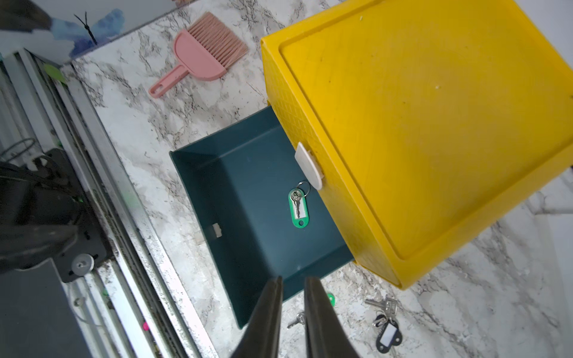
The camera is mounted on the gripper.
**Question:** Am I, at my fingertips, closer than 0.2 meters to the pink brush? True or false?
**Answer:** False.

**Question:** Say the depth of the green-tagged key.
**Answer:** 0.269 meters.

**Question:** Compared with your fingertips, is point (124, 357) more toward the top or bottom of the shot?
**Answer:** Bottom.

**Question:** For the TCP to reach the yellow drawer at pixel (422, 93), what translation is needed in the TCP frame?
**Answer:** 0.098 meters right, 0.074 meters up and 0.096 meters forward.

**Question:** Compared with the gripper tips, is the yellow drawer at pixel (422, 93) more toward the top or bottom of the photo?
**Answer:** Top.

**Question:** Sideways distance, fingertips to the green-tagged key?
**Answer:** 0.011 meters right.

